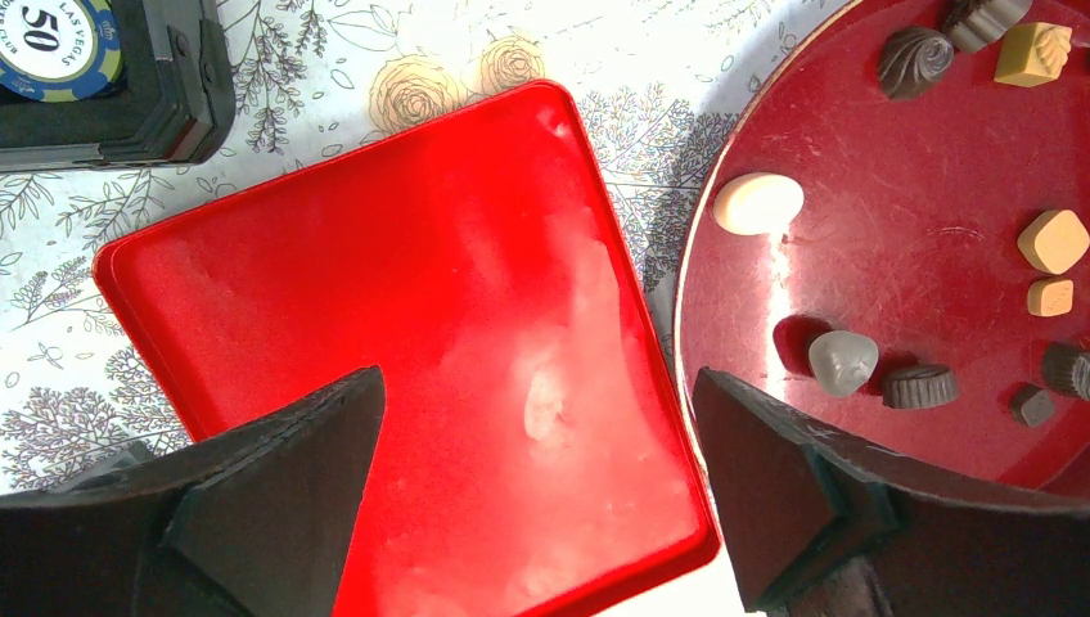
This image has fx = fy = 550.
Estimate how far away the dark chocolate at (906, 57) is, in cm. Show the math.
Physical size: about 2.8 cm
Edge pixels: (888, 38), (933, 84)
Apparent size = sqrt((933 - 888)^2 + (84 - 38)^2) = 64 px
Distance = focal length * physical size / apparent size = 550 * 2.8 / 64 = 24.1 cm
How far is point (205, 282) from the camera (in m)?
0.226
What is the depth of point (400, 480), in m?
0.258
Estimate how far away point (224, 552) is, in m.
0.076
